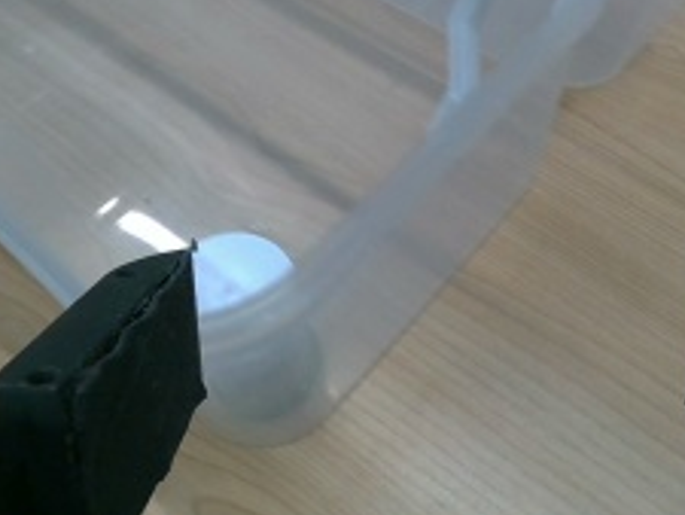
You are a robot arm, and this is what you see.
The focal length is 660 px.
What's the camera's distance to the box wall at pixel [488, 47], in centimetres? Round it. 18 centimetres
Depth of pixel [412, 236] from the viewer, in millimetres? 225 millimetres
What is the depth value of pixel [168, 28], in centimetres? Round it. 33 centimetres
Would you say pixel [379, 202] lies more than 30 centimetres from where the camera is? No
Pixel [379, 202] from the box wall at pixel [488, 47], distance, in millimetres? 60 millimetres
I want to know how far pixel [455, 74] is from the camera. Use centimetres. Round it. 17 centimetres
